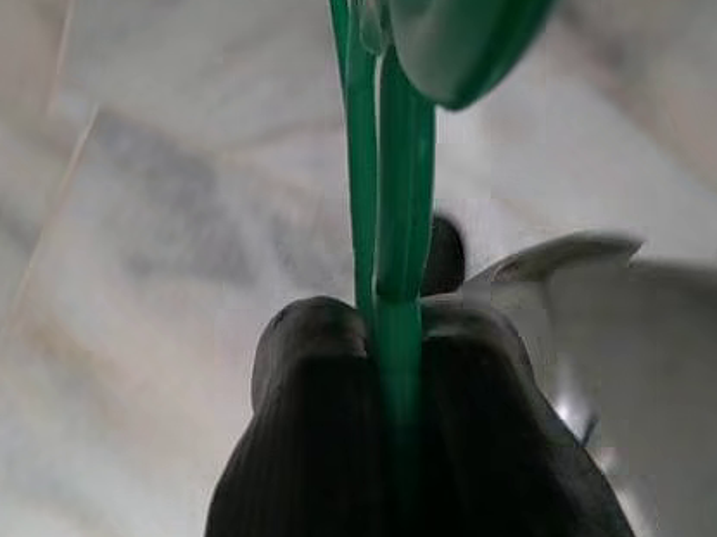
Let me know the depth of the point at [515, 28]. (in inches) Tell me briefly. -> Close to 2.6 in.
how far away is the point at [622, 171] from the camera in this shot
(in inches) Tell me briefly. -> Depth: 24.9 in.
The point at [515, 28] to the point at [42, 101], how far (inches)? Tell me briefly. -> I get 24.4 in.
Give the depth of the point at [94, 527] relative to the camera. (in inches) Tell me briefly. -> 25.3 in or so.
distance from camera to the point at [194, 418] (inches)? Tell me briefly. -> The point at [194, 418] sits about 25.0 in away.
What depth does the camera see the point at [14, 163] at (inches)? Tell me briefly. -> It's roughly 23.8 in from the lens.
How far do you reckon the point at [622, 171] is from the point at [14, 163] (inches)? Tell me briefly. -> About 21.1 in.
